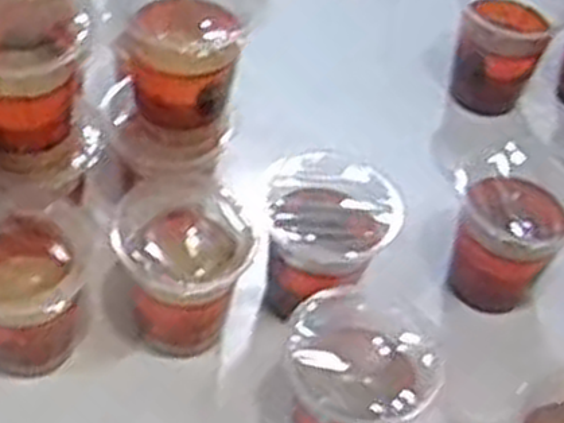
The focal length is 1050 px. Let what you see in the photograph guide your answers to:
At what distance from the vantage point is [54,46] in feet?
2.121

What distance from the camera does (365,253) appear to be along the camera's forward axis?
2.164 feet

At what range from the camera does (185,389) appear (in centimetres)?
67.6

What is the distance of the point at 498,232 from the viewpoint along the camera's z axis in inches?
26.46

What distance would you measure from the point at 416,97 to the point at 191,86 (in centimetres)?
28.2

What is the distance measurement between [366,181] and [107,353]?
208 mm

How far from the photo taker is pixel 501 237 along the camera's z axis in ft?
2.202

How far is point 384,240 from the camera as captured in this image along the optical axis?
66.1 centimetres

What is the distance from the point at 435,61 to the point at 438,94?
3.1 centimetres

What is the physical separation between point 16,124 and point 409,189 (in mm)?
334

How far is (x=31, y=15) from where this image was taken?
662 mm

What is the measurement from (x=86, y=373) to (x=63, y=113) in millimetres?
169

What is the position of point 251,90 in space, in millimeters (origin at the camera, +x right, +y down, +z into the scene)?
(-25, -97, 844)

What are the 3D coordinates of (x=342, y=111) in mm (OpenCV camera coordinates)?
(49, -81, 853)

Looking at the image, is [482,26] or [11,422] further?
[482,26]

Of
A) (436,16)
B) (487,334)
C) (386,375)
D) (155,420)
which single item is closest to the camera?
(386,375)

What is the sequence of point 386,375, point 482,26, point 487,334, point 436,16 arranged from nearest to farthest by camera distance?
point 386,375 → point 487,334 → point 482,26 → point 436,16

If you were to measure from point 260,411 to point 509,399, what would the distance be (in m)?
0.166

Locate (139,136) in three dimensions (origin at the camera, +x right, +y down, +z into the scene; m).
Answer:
(-0.094, -0.050, 0.692)

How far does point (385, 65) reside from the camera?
0.878 metres

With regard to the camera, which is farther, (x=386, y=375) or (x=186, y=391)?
(x=186, y=391)

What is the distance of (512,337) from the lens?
737 millimetres

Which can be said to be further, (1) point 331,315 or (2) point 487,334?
(2) point 487,334
